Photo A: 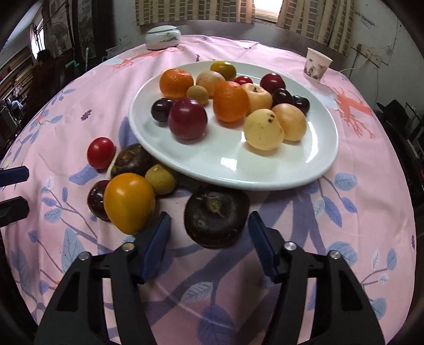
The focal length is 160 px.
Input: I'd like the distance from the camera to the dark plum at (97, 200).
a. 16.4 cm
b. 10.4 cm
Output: b.
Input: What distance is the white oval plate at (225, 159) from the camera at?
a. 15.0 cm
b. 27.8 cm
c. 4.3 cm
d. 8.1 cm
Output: a.
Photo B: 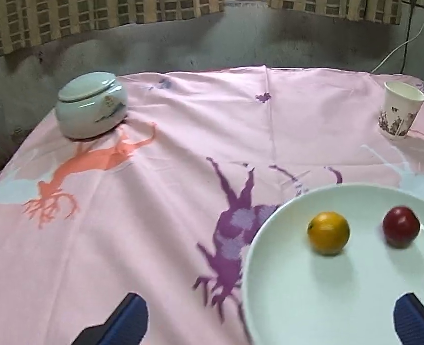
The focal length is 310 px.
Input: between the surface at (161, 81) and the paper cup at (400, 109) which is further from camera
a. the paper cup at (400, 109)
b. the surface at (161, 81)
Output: b.
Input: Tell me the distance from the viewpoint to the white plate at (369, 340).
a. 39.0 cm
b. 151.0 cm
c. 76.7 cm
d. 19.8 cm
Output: d.
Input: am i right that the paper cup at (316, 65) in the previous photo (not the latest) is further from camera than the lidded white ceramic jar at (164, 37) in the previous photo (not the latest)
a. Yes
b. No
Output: b.
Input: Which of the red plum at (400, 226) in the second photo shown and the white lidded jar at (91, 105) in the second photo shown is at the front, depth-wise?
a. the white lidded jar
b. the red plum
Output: b.
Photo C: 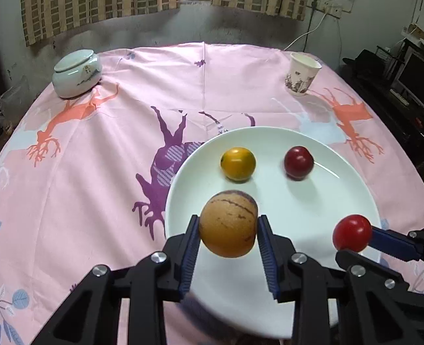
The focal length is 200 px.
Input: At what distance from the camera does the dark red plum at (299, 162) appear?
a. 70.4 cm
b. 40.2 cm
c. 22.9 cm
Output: c.
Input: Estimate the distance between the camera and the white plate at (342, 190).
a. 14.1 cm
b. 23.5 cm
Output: b.
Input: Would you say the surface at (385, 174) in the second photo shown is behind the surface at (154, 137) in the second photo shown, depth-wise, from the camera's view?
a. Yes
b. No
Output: b.
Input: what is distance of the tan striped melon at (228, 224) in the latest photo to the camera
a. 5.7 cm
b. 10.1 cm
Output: b.
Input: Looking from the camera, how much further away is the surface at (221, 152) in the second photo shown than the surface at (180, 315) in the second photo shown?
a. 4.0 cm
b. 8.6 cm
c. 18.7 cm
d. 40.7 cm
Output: c.
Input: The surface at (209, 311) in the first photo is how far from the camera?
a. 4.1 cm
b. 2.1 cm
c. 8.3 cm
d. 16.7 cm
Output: c.
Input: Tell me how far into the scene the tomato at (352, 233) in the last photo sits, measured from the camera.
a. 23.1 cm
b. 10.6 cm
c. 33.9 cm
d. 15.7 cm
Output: b.
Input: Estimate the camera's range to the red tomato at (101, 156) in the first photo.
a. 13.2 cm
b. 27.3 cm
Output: a.
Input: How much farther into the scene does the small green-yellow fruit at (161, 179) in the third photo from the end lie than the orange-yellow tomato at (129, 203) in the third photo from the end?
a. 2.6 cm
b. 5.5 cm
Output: a.
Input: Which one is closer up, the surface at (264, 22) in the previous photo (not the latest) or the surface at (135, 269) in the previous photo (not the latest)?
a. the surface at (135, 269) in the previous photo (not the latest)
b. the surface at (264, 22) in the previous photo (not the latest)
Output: a.
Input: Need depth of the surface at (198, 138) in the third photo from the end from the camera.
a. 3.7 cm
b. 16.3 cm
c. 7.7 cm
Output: b.
